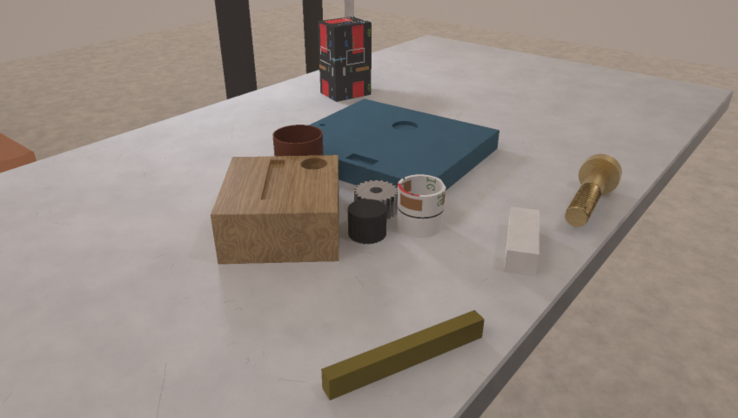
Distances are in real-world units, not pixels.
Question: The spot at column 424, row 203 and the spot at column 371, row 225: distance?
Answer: 0.048m.

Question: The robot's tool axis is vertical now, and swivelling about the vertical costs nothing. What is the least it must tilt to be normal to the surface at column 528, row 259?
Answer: 90 degrees.

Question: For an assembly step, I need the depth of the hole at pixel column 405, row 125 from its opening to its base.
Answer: 0.005m.

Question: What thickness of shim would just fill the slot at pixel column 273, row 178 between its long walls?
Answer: 0.014m.

